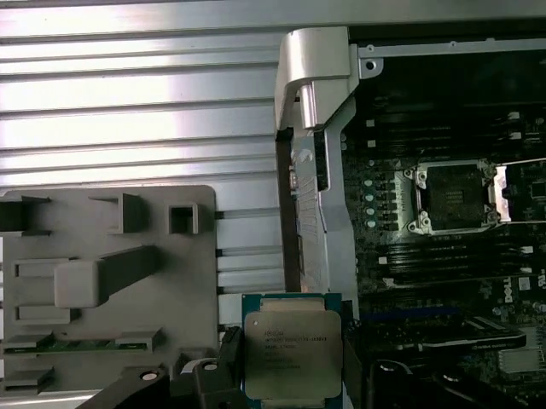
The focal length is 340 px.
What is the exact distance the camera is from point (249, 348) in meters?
0.148

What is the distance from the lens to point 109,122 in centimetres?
35.8

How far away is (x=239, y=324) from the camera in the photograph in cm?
35.5

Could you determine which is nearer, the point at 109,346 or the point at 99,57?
the point at 109,346

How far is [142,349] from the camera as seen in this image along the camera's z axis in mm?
324

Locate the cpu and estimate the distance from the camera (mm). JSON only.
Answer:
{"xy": [293, 349], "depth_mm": 147}

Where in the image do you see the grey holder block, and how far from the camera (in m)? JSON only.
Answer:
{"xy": [111, 281], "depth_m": 0.232}

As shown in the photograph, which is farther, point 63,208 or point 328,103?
point 63,208

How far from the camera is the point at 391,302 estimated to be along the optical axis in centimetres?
34.1

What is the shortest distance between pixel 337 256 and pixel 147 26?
0.329 m

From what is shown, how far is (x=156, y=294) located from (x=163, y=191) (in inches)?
4.22

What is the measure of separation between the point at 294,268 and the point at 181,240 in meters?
0.121

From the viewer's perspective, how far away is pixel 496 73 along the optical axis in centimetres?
24.4

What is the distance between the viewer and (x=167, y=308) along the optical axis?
0.349 meters

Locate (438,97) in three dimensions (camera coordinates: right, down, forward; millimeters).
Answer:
(152, -102, 306)

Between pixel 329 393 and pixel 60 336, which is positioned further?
pixel 60 336

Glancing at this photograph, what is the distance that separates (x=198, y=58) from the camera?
36.2 cm

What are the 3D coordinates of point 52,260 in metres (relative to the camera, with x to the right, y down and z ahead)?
(-0.220, 0.051, 0.335)

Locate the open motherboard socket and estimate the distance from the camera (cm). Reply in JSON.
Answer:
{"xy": [452, 197], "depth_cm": 34.5}

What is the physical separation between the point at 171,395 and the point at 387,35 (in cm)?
20.8
